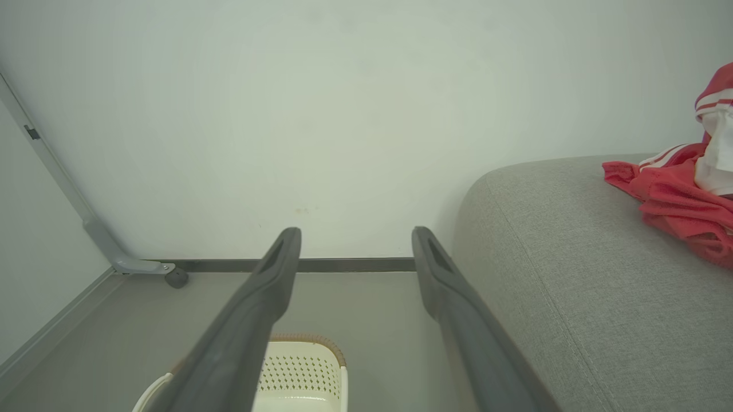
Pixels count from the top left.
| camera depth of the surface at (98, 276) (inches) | 30.2 |
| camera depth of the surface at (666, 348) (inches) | 7.3 |
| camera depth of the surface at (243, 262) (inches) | 31.7 |
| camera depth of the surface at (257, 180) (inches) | 25.5 |
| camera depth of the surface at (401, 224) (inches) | 26.3 |
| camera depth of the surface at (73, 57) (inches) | 21.0 |
